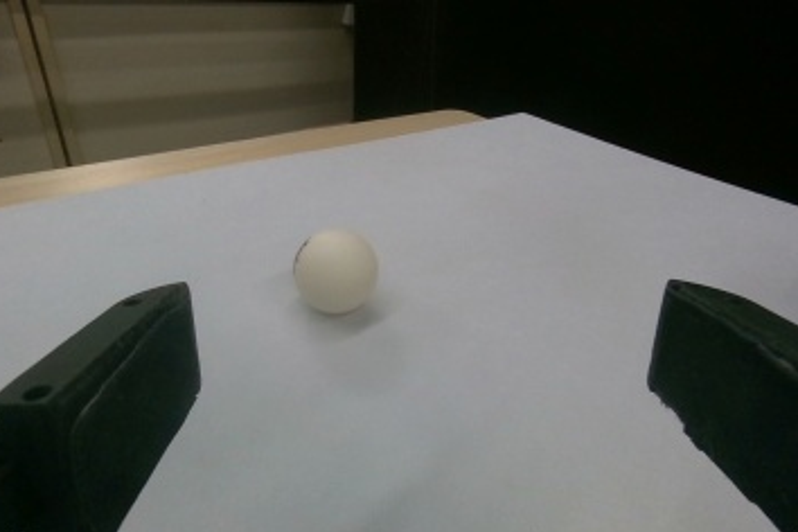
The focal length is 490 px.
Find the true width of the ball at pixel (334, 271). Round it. Around 4 centimetres across.
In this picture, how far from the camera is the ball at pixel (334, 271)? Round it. Approximately 22 centimetres.
